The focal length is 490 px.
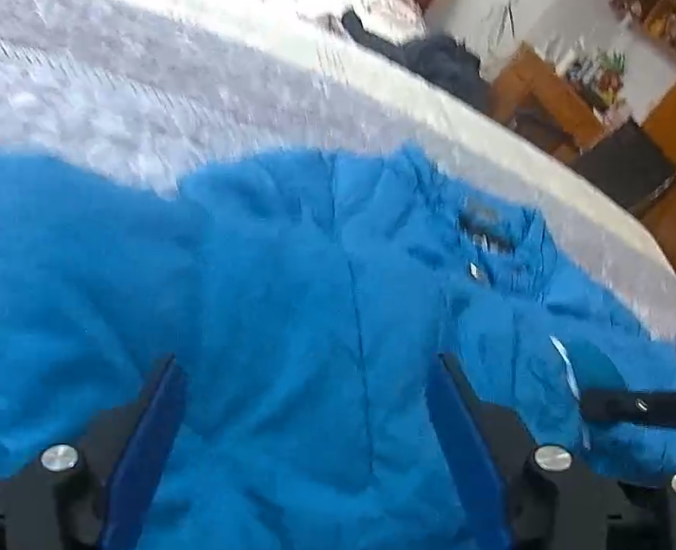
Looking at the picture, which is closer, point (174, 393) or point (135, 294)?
point (174, 393)

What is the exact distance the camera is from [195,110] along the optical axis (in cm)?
32.8

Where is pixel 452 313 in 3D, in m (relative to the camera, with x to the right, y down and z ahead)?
(0.061, 0.021, 0.258)

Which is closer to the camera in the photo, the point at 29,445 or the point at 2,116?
the point at 29,445

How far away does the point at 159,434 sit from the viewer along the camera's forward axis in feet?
0.31

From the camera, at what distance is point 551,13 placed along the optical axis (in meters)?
2.66

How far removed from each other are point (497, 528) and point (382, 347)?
0.445ft

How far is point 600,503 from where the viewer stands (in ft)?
0.22

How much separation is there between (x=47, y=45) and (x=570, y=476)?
38.6cm

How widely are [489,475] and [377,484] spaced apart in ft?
0.34

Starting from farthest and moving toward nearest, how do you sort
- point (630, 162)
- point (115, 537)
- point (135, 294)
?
point (630, 162), point (135, 294), point (115, 537)

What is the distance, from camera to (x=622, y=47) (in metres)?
2.69

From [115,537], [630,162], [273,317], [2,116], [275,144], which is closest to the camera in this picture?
[115,537]

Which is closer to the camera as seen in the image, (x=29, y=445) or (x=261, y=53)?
(x=29, y=445)

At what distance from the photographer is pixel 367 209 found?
32.3 cm

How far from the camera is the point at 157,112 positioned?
0.30 metres

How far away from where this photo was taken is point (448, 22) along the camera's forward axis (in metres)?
2.68

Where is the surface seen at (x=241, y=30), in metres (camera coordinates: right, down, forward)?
(-0.100, -0.260, 0.470)

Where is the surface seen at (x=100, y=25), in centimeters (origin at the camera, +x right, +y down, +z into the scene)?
(-19.7, -20.7, 33.8)

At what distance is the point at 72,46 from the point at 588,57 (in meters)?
3.42

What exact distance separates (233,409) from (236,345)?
0.02m

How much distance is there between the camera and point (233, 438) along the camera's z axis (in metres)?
0.16

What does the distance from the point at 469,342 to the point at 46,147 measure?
0.26 metres
